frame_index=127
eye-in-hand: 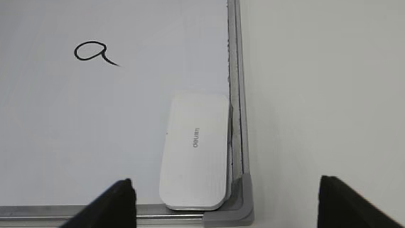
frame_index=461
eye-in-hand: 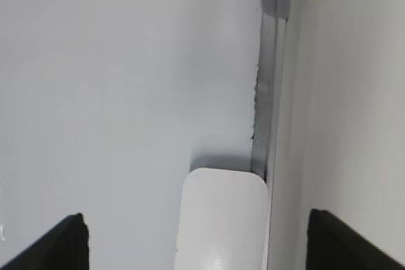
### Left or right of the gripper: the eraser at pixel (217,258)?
It's right for the eraser at pixel (217,258).

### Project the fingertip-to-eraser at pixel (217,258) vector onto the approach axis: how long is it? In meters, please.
0.144 m in the pointing direction.

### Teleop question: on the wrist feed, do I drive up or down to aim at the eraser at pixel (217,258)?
Shift down.

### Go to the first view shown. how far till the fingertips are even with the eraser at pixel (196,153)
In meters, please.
Around 0.197 m forward.

